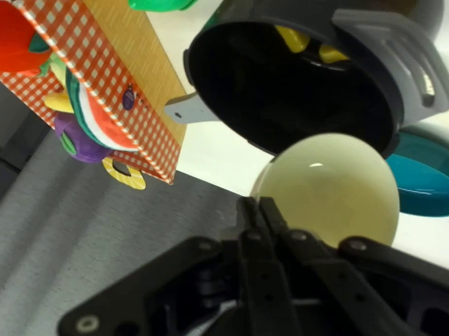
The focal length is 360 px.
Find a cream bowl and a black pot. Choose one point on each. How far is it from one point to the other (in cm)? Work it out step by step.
Cream bowl: at (337, 188), depth ~ 18.4 cm
Black pot: at (264, 96), depth ~ 24.3 cm
Difference across the image ~ 6.6 cm
Depth difference = 24.3 - 18.4 = 5.9 cm
Total distance = sqrt(difference across the image**2 + depth difference**2) = sqrt(6.6**2 + 5.9**2) = 8.9 cm
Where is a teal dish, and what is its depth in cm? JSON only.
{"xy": [434, 188], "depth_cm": 31.7}
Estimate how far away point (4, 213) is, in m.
1.367
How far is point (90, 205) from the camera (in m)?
1.293
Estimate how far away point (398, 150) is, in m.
0.269
